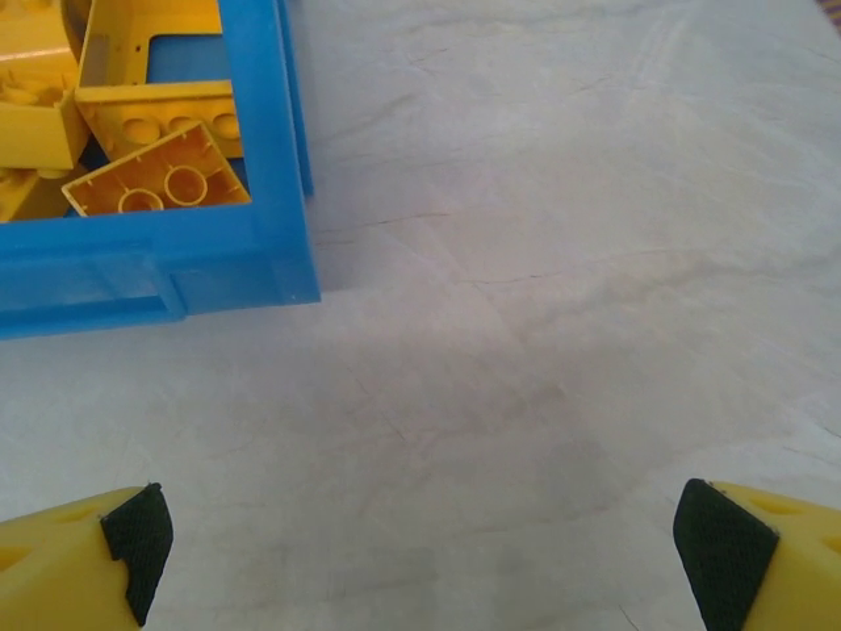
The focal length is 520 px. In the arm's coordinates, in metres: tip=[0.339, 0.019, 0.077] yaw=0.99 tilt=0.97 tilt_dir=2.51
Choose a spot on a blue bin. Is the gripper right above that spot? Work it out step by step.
Blue bin: at (118, 270)
Where the gripper would land: (405, 548)
Offset right in the picture ≈ -0.076 m
Offset up in the picture ≈ 0.059 m
Picture right, in the arm's axes = (cos(yaw), sin(yaw)) = (cos(0.99), sin(0.99)) = (0.549, 0.836)
Picture up, in the arm's axes = (-sin(yaw), cos(yaw)) = (-0.836, 0.549)
Move = offset right × picture right + offset up × picture up = -0.076 × (0.549, 0.836) + 0.059 × (-0.836, 0.549) = (-0.091, -0.031) m
New position = tip + move = (0.339, 0.019) + (-0.091, -0.031) = (0.248, -0.012) m
Length of the move = √((-0.091)² + (-0.031)²) = 0.096 m
Lined up (within 0.02 m)? 0.096 ≥ 0.02, so no
